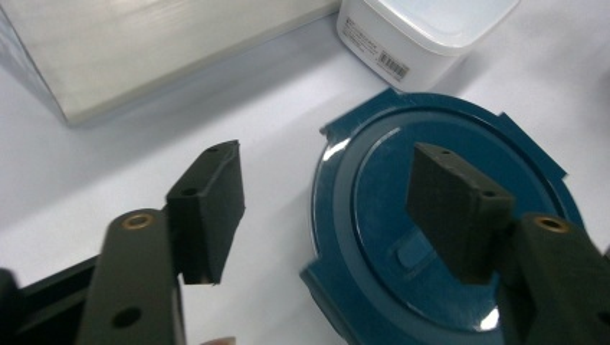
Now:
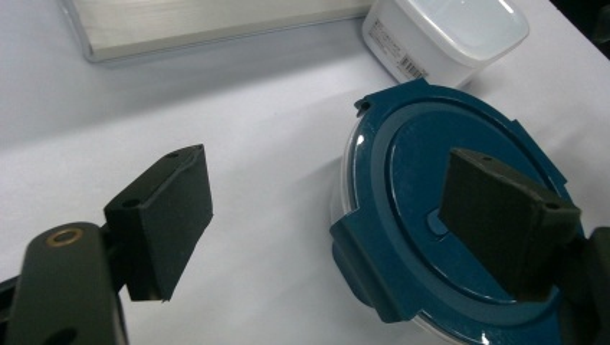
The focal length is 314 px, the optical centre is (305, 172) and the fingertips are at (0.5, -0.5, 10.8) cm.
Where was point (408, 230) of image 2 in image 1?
[376, 269]
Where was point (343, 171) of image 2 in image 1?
[309, 210]
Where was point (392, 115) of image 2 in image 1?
[357, 138]
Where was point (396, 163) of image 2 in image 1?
[361, 194]
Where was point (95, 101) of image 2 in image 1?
[79, 164]
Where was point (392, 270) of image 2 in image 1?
[360, 316]
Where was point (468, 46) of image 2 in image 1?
[446, 34]
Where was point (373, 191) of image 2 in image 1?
[336, 233]
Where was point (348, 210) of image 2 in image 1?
[316, 254]
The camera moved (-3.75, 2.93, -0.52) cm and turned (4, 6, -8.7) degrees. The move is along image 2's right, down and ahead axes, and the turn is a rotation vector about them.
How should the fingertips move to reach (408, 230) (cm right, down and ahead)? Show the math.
Match in image 1: (376, 269)
Lens distortion: small
With the camera's turn undone = (376, 269) rotated by (-4, -6, 8.7) degrees = (326, 299)
Parallax in x = 326 - 408 = -82 px
Pixels from centre = 326 - 305 = 21 px
Depth = (focal length * move right - pixels from centre * move ahead) / parallax = (314 * (-3.75) - 21 * (-0.52)) / (-82) = (-1177.5 - (-10.92)) / (-82) = -1166.58 / (-82) = 14.2 cm
Right of the camera = (x - centre x) * depth / focal length = (408 - 305) * 14.2 / 314 = 4.7 cm
Down from the camera = (y - centre y) * depth / focal length = (230 - 172) * 14.2 / 314 = 2.6 cm
Offset = (right, down, depth) - fingertips = (4.7, 2.6, 14.2) - (0.5, -0.5, 10.8) = (4.2, 3.1, 3.4) cm
Is that point where the fingertips would close? no
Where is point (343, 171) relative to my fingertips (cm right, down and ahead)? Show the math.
Match in image 1: (309, 210)
Lens distortion: small
With the camera's turn undone = (309, 210) rotated by (-4, -6, 8.7) degrees = (268, 230)
Parallax in x = 268 - 343 = -75 px
Pixels from centre = 268 - 305 = -37 px
Depth = (focal length * move right - pixels from centre * move ahead) / parallax = (314 * (-3.75) - (-37) * (-0.52)) / (-75) = (-1177.5 - 19.24) / (-75) = -1196.74 / (-75) = 16.0 cm
Right of the camera = (x - centre x) * depth / focal length = (343 - 305) * 16.0 / 314 = 1.9 cm
Down from the camera = (y - centre y) * depth / focal length = (171 - 172) * 16.0 / 314 = -0.1 cm
Offset = (right, down, depth) - fingertips = (1.9, -0.1, 16.0) - (0.5, -0.5, 10.8) = (1.4, 0.4, 5.2) cm
Is that point where the fingertips would close? no
